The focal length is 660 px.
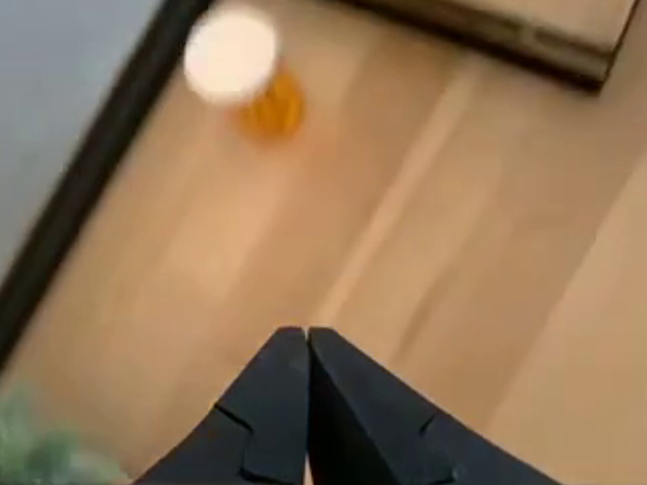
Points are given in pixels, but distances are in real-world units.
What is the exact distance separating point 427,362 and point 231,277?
109 millimetres

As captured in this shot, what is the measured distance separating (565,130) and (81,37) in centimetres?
128.0

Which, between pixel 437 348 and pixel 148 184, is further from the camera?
pixel 148 184

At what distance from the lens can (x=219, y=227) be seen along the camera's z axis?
0.353 m

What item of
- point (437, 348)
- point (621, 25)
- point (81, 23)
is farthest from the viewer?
point (81, 23)

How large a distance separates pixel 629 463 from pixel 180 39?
0.308m

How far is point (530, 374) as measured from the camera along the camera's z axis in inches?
11.95

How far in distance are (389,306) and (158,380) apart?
128 mm

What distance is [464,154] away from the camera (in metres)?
0.330

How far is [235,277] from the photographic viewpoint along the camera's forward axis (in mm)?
345

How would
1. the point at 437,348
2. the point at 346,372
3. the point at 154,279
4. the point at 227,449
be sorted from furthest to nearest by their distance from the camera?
the point at 154,279 → the point at 437,348 → the point at 346,372 → the point at 227,449

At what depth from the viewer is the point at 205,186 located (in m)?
0.359

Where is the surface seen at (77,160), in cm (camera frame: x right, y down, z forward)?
(-14.2, -4.7, 36.4)

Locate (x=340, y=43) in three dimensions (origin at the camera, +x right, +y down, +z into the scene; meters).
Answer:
(0.008, -0.107, 0.356)

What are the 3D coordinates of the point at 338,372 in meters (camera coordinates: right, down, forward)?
(0.002, 0.017, 0.086)

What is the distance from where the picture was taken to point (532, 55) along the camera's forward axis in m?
0.312

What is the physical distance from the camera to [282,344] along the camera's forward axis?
0.097 meters

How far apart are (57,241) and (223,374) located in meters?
0.126

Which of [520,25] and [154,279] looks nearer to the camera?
[520,25]

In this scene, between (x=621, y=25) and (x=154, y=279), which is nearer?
(x=621, y=25)

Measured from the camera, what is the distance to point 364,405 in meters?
0.077

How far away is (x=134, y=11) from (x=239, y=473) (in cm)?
143.8

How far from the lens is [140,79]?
1.207 ft
